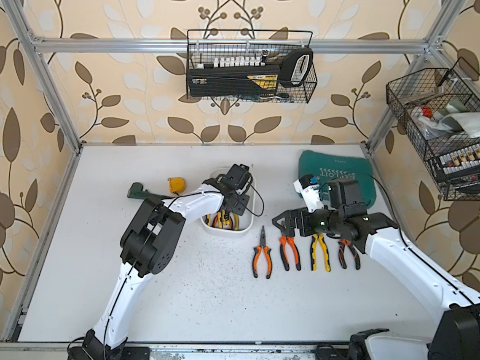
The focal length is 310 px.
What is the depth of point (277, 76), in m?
0.825
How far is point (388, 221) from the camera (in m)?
0.603
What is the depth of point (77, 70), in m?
1.018
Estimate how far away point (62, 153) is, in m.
1.183
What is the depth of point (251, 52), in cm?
93.2
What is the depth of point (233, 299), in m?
0.861
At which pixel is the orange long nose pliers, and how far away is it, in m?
(258, 249), 0.935 m
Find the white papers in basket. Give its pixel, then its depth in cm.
(475, 124), 64.8 cm
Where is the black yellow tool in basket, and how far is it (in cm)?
(271, 73), 82.3 cm
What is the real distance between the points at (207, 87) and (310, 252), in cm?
57.5
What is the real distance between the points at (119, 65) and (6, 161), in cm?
44.1
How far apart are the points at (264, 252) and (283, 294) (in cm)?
12.4
